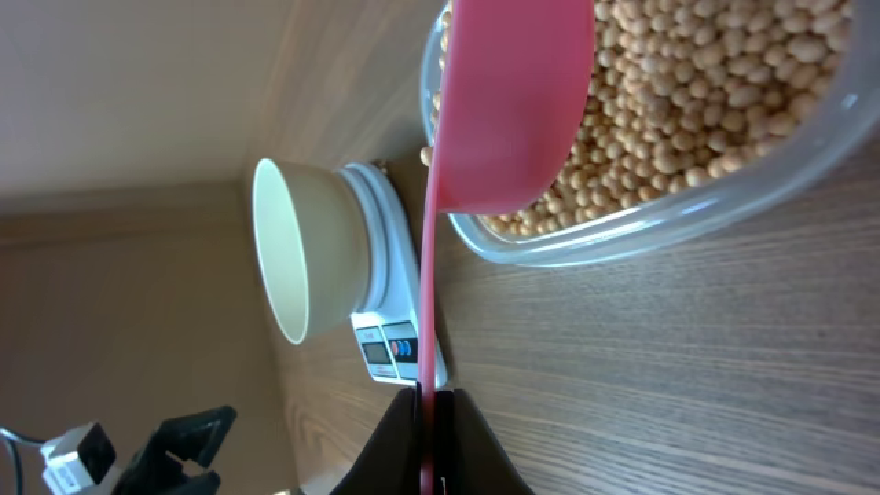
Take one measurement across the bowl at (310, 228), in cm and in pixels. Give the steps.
Physical size ~ 14.0 cm
Edge pixels: (294, 164), (330, 329)
Apparent size = sqrt((330 - 294)**2 + (329 - 164)**2) = 169 px
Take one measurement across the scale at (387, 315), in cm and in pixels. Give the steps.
Physical size ~ 21.5 cm
Edge pixels: (373, 166), (391, 382)
Apparent size = sqrt((391 - 373)**2 + (382 - 166)**2) = 217 px
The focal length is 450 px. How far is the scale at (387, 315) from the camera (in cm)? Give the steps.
Depth = focal length * physical size / apparent size = 450 * 21.5 / 217 = 44.6 cm
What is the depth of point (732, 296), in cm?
17.9
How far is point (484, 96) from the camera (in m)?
0.10
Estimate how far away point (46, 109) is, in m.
0.67
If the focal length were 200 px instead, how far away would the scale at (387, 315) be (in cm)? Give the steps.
Depth = focal length * physical size / apparent size = 200 * 21.5 / 217 = 19.8 cm
